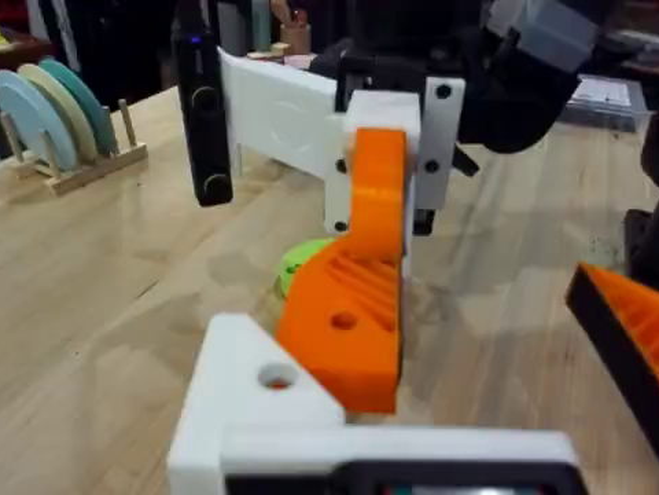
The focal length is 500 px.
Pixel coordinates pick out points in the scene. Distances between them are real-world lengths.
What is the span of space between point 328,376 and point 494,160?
0.583 metres

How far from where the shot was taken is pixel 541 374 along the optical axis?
0.366 meters

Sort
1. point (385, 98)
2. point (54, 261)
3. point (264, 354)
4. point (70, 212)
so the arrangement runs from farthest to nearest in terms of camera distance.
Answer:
point (70, 212) > point (54, 261) > point (385, 98) > point (264, 354)

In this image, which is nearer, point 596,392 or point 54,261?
point 596,392

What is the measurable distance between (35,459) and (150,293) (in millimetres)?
155

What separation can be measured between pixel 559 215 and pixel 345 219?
14.47 inches

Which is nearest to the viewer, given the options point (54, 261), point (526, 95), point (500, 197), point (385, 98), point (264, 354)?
point (264, 354)

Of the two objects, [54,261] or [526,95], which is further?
[54,261]

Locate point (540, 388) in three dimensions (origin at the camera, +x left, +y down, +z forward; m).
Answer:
(-0.152, 0.102, 0.356)

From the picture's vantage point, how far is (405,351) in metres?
0.381

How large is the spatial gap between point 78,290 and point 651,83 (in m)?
1.314

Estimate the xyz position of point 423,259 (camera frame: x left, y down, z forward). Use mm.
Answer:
(-90, 11, 477)

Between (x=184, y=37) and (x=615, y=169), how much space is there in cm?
57.4

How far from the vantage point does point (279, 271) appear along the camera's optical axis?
0.425 m

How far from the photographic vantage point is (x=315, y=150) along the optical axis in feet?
0.977

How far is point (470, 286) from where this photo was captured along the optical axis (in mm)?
446

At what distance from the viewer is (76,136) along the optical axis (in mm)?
538

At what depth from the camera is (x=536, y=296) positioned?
43.8 centimetres

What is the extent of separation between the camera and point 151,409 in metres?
0.334

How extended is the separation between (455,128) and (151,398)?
0.856 ft

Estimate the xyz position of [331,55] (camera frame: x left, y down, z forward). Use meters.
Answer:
(-0.004, -0.311, 0.816)

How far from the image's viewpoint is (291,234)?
1.654 feet

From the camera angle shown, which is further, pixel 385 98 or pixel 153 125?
pixel 153 125
